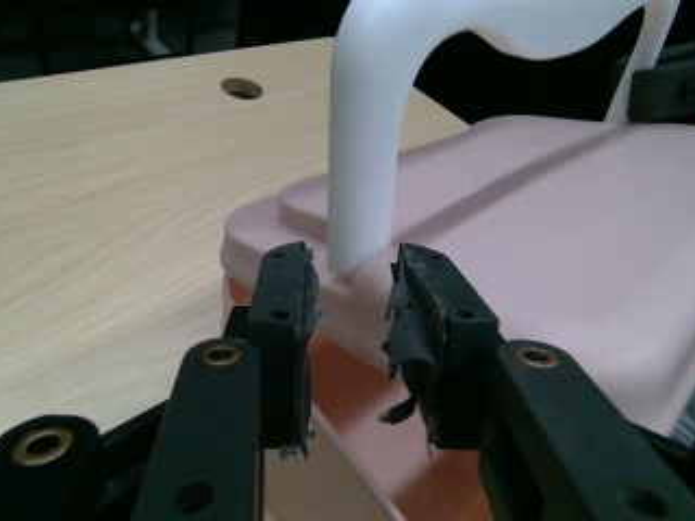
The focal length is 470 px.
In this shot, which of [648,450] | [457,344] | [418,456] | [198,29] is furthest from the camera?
[198,29]

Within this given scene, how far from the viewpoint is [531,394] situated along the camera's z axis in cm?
6.5

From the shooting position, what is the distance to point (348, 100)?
0.116 metres

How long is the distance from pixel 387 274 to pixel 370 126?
3.7 centimetres

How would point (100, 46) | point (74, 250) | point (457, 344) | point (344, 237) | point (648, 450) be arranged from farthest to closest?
point (100, 46) > point (74, 250) > point (344, 237) > point (457, 344) > point (648, 450)

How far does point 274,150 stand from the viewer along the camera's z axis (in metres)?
0.483

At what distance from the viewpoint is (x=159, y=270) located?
340 millimetres

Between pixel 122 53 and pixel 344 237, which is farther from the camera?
pixel 122 53

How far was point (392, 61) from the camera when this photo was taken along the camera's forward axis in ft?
0.371

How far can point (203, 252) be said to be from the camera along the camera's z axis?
36.3 centimetres

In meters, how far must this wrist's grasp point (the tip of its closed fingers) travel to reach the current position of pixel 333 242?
0.014

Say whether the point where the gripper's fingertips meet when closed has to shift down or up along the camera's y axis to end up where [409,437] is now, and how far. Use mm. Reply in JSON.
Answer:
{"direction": "down", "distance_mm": 107}

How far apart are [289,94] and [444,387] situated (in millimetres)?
544

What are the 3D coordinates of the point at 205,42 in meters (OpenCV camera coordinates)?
(-0.582, -0.892, 1.881)

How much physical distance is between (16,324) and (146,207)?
0.136 m

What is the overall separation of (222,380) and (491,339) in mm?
43

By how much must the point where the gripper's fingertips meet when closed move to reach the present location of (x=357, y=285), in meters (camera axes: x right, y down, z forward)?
(0.001, -0.001, 0.000)

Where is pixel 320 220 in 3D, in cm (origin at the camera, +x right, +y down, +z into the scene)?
(-1.0, -1.4, 16.0)

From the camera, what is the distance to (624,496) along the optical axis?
0.050 metres

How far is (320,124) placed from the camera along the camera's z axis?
542mm

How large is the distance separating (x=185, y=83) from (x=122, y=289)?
0.982ft

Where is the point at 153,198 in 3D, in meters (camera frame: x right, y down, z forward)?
(-0.164, -0.052, 0.386)

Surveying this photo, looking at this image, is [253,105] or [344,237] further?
[253,105]

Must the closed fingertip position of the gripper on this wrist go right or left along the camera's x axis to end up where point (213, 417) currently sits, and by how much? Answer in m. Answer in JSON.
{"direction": "left", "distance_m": 0.018}

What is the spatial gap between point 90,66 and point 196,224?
1.525 metres

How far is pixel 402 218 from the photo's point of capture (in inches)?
6.15

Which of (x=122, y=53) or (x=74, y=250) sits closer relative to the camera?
(x=74, y=250)
